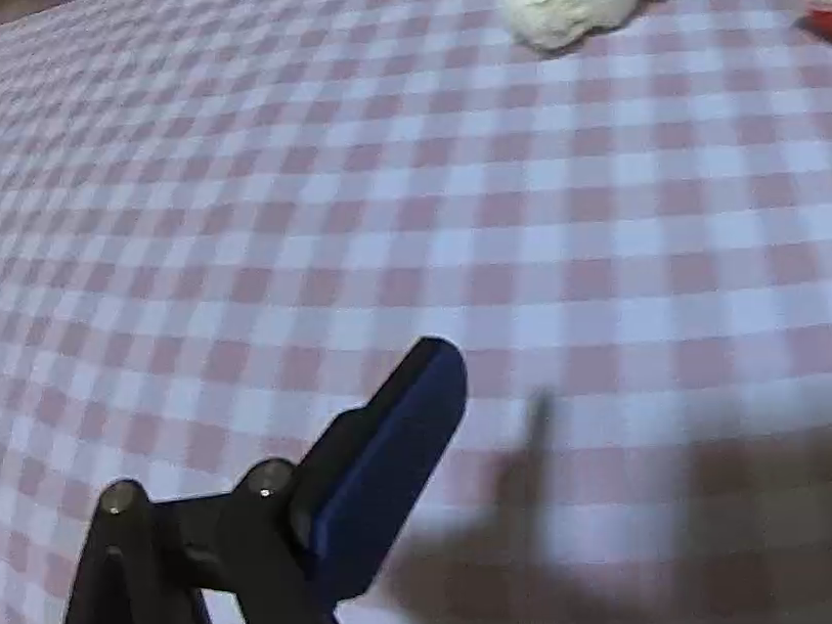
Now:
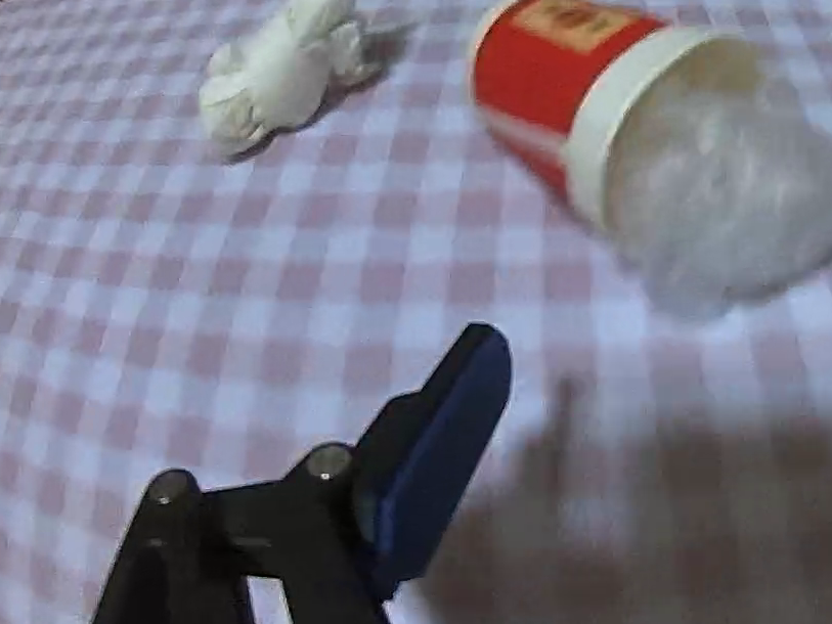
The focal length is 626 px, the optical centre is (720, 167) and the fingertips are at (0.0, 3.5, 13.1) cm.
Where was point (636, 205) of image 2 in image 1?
out of view
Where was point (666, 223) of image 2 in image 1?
out of view
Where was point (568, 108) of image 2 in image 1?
out of view
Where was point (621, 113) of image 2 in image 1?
out of view
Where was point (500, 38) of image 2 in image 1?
out of view
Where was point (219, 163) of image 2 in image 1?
[532, 60]
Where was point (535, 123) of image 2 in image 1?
out of view
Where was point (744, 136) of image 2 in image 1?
out of view
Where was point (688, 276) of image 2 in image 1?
out of view
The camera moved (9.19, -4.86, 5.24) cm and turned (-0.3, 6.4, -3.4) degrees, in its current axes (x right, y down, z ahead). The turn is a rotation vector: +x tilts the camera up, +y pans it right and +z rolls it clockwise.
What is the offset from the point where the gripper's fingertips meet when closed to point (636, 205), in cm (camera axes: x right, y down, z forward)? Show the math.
Match in image 1: out of view, so can't triangulate
Estimated depth ~ 15.8 cm
Right of the camera = (x - centre x) * depth / focal length = (636 - 720) * 15.8 / 626 = -2.1 cm
Down from the camera = (y - centre y) * depth / focal length = (205 - 167) * 15.8 / 626 = 1.0 cm
Offset = (right, down, depth) - fingertips = (-2.1, 1.0, 15.8) - (0.0, 3.5, 13.1) = (-2.1, -2.5, 2.7) cm
Would closing now pinch that exact spot? no
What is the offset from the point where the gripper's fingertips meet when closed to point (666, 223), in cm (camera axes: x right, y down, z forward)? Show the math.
Match in image 1: out of view, so can't triangulate
Estimated depth ~ 15.9 cm
Right of the camera = (x - centre x) * depth / focal length = (666 - 720) * 15.9 / 626 = -1.4 cm
Down from the camera = (y - centre y) * depth / focal length = (223 - 167) * 15.9 / 626 = 1.4 cm
Offset = (right, down, depth) - fingertips = (-1.4, 1.4, 15.9) - (0.0, 3.5, 13.1) = (-1.4, -2.1, 2.8) cm
Would closing now pinch that exact spot? no
